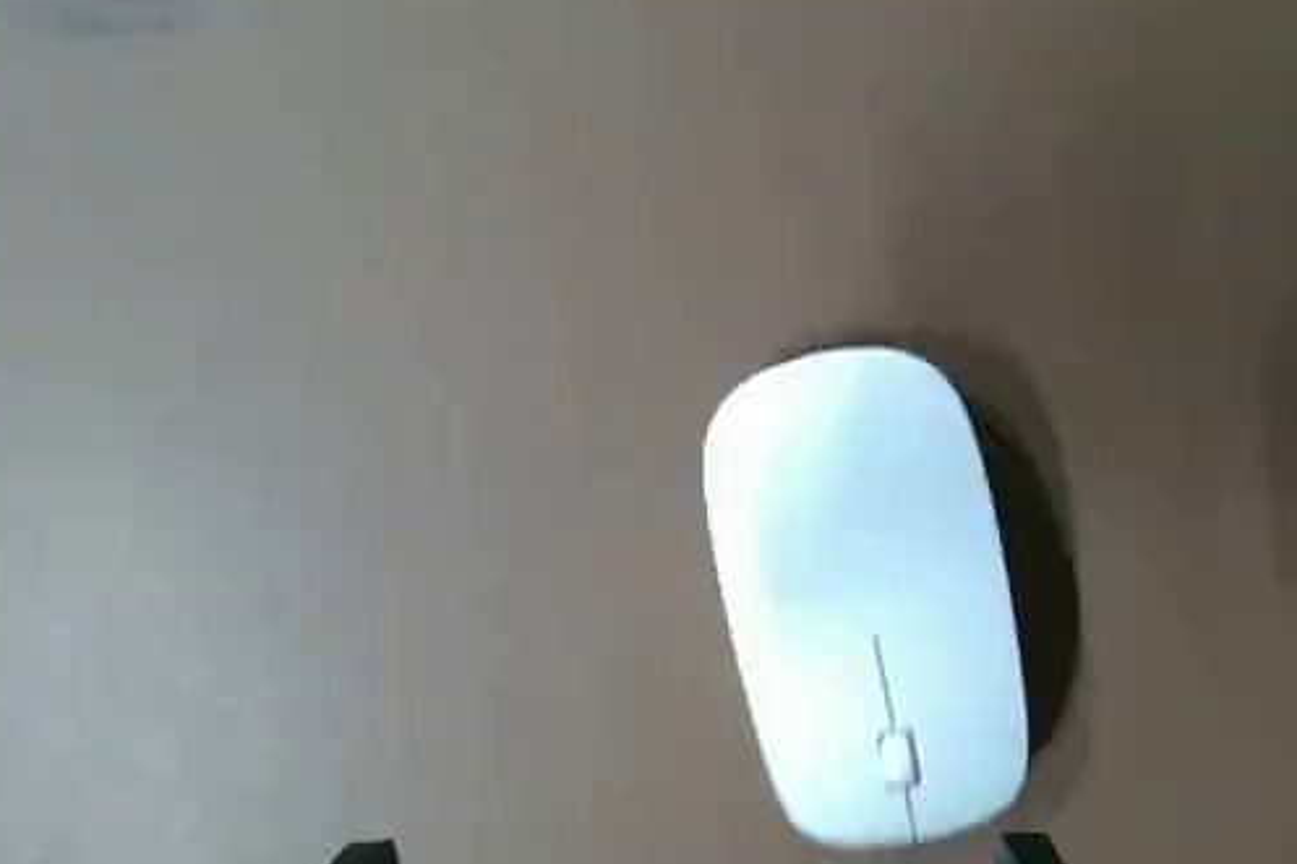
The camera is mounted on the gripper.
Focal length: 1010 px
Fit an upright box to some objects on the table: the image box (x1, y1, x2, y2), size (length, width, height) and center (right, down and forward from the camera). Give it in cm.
- white computer mouse: [705, 347, 1028, 848]; [10.9, 5.8, 1.8]; [4.7, 3.7, 21.5] cm

